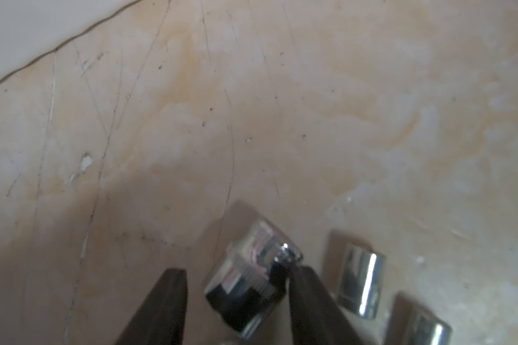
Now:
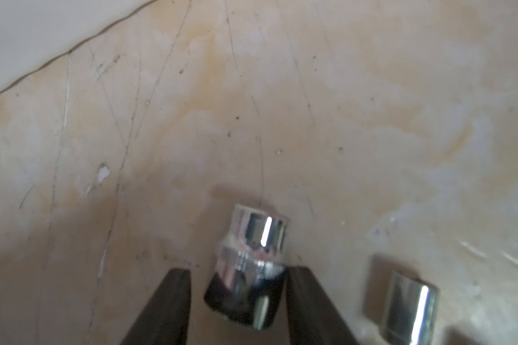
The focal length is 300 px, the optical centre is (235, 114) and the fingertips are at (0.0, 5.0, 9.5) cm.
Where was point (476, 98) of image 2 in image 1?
[424, 89]
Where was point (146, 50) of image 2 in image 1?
[128, 48]
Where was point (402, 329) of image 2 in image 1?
[353, 293]
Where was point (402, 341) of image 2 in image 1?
[353, 303]
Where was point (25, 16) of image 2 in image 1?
[12, 15]
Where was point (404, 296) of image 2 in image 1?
[356, 264]
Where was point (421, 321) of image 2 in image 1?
[370, 285]
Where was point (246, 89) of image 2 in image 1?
[219, 83]
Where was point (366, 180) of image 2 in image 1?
[326, 163]
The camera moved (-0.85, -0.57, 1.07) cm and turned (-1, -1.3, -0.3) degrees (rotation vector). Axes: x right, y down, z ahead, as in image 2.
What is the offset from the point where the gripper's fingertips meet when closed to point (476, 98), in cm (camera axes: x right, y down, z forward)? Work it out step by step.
Same point in image 1: (424, 89)
Lens distortion: small
Without the rotation = (424, 89) rotated by (1, 1.3, 0.3) degrees = (434, 84)
Disparity in x = 434 - 476 = -42 px
Pixels from centre = 434 - 235 = 199 px
Depth = (focal length * move right - pixels from centre * move ahead) / disparity = (300 * (-0.85) - 199 * 1.07) / (-42) = (-255 - 212.93) / (-42) = -467.93 / (-42) = 11.1 cm
Right of the camera = (x - centre x) * depth / focal length = (476 - 235) * 11.1 / 300 = 8.9 cm
Down from the camera = (y - centre y) * depth / focal length = (98 - 114) * 11.1 / 300 = -0.6 cm
From the fingertips = (right, down, depth) - fingertips = (8.9, -0.6, 11.1) - (0.0, 5.0, 9.5) = (8.9, -5.6, 1.6) cm
Between the fingers? no
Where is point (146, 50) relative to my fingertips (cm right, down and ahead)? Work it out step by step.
Same point in image 1: (128, 48)
Lens distortion: small, but non-square pixels can throw off triangulation
Depth by eye ~ 13.4 cm
Right of the camera ~ -3.9 cm
Down from the camera ~ -2.7 cm
From the fingertips = (right, down, depth) - fingertips = (-3.9, -2.7, 13.4) - (0.0, 5.0, 9.5) = (-3.9, -7.7, 3.9) cm
Between the fingers? no
